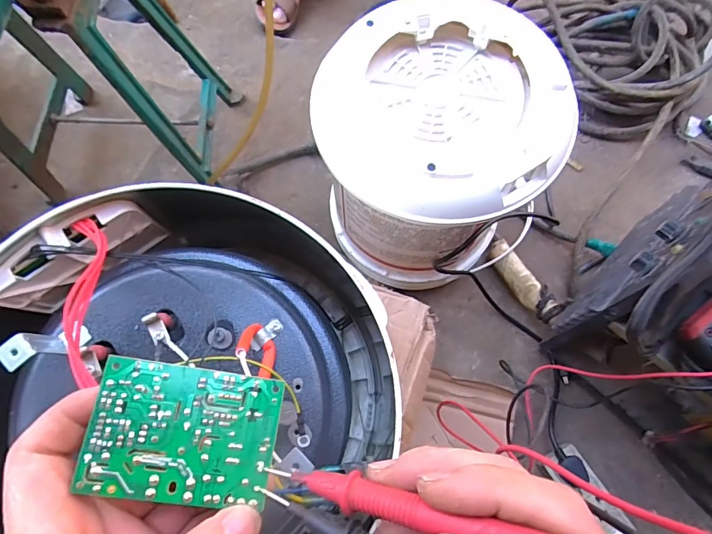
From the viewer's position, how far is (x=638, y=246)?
0.54 m

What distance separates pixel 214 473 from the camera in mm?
181

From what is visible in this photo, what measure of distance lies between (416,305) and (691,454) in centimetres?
45.1

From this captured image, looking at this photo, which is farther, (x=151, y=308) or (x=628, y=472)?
(x=628, y=472)

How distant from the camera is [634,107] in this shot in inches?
30.09

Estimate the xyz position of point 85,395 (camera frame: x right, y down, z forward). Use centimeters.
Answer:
(-11.4, 5.4, 18.5)

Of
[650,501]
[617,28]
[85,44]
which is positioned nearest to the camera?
[85,44]

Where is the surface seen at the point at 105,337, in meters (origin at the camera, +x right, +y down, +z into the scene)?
(-0.157, 0.044, 0.273)

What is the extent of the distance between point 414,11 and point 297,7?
2.172 ft

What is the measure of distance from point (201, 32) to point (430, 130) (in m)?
0.63

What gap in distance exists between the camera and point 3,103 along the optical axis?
2.595ft

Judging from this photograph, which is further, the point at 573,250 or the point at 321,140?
the point at 573,250

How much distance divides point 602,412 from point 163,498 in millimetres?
633

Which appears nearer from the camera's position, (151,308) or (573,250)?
(151,308)

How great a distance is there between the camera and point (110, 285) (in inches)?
11.09

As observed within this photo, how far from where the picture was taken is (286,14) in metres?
1.00

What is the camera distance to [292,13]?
1.00 metres

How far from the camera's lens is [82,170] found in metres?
0.73

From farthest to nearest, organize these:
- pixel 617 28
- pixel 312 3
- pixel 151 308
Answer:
pixel 312 3
pixel 617 28
pixel 151 308

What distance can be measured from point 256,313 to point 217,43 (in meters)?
0.74

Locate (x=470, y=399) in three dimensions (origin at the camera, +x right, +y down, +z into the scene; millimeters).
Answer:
(159, 183, 603)

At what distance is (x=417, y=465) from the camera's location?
0.523 feet

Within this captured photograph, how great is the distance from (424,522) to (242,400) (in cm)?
9.1
